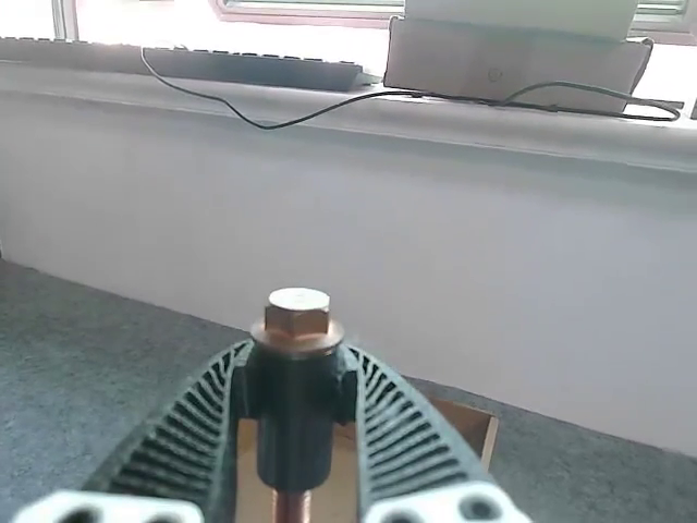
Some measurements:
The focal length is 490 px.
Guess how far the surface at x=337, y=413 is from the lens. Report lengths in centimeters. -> approx. 11.4 cm
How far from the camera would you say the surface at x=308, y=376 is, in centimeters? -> approx. 10.7 cm
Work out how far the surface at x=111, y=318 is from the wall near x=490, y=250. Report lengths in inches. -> approx. 18.1 in
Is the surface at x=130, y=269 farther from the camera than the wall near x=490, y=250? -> yes
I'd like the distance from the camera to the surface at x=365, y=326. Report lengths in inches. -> approx. 19.5 in
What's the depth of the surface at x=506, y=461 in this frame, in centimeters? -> approx. 41.2 cm
